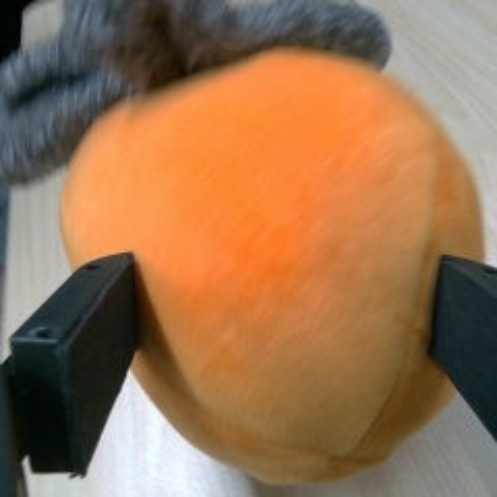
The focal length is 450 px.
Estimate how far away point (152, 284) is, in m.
0.093
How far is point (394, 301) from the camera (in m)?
0.090
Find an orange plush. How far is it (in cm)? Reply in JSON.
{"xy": [272, 177], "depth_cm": 9.6}
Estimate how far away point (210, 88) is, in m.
0.133
